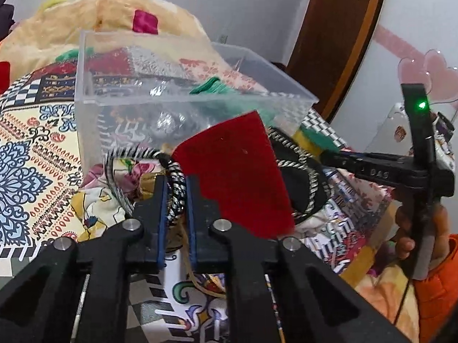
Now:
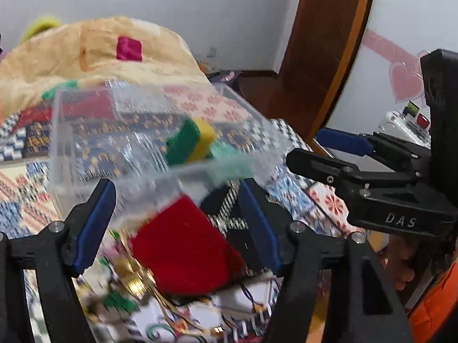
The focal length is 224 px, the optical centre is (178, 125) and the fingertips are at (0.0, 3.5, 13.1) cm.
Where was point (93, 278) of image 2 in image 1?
[109, 215]
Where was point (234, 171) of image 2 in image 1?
[263, 115]
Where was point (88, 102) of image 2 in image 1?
[107, 60]
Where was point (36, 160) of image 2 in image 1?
[51, 103]
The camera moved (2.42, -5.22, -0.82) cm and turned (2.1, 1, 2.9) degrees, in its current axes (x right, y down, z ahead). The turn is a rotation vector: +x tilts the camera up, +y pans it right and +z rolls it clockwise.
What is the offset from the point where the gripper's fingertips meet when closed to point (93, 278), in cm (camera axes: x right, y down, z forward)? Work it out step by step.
In image 1: (109, 215)
Lens distortion: too large to triangulate
Depth by eye ≈ 13.4 cm
Right of the camera ≈ -6.5 cm
Down from the camera ≈ 11.8 cm
Offset = (right, down, depth) − fingertips = (-6.5, 11.8, 13.4) − (0.0, 3.5, 13.1) = (-6.5, 8.3, 0.3) cm
Between the fingers? no
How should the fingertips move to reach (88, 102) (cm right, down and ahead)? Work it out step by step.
In image 1: (107, 60)
Lens distortion: too large to triangulate
Depth by eye ≈ 26.8 cm
Right of the camera ≈ -11.4 cm
Down from the camera ≈ -2.9 cm
Offset = (right, down, depth) − fingertips = (-11.4, -2.9, 26.8) − (0.0, 3.5, 13.1) = (-11.4, -6.4, 13.7) cm
Between the fingers? no
